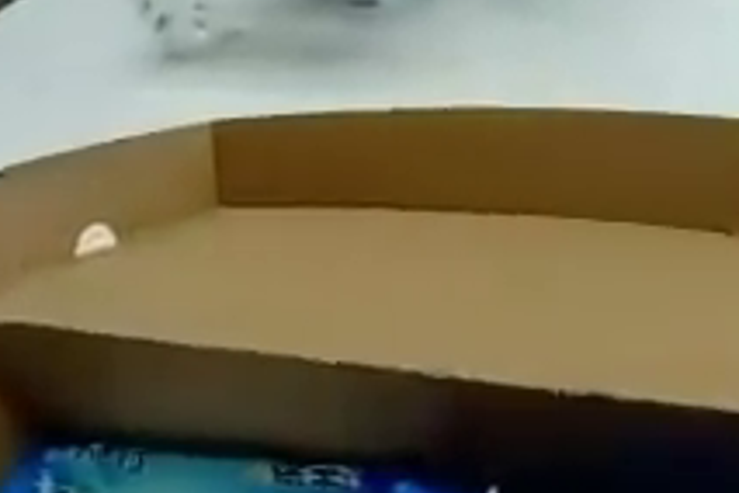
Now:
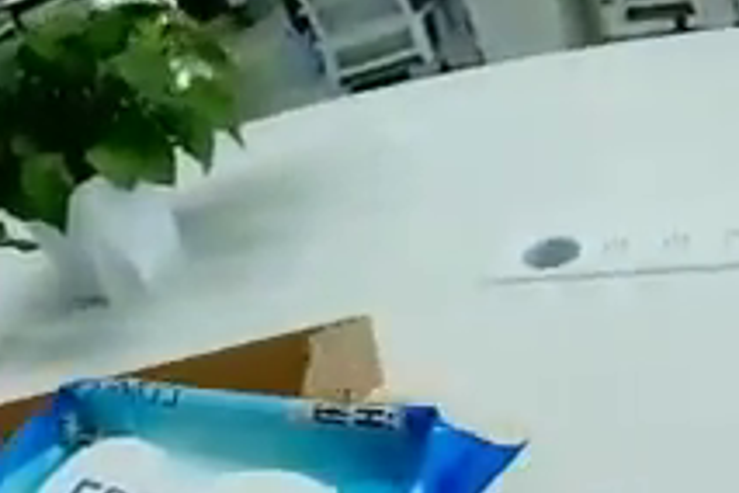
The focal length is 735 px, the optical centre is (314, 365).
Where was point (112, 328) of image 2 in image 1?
[387, 36]
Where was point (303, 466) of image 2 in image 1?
moved
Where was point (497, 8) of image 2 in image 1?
out of view
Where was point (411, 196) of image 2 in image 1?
out of view
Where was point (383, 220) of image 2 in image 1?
out of view
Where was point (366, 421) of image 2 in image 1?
moved
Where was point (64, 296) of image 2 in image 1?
out of view
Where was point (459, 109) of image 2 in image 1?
out of view
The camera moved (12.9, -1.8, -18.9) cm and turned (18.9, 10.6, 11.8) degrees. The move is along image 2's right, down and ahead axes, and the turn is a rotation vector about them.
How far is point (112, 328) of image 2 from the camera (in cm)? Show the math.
Same point in image 1: (387, 36)
Lens distortion: too large to triangulate
Depth ≈ 68.7 cm
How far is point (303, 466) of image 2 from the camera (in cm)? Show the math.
Same point in image 1: it moved, so can't triangulate
Depth ≈ 16.1 cm
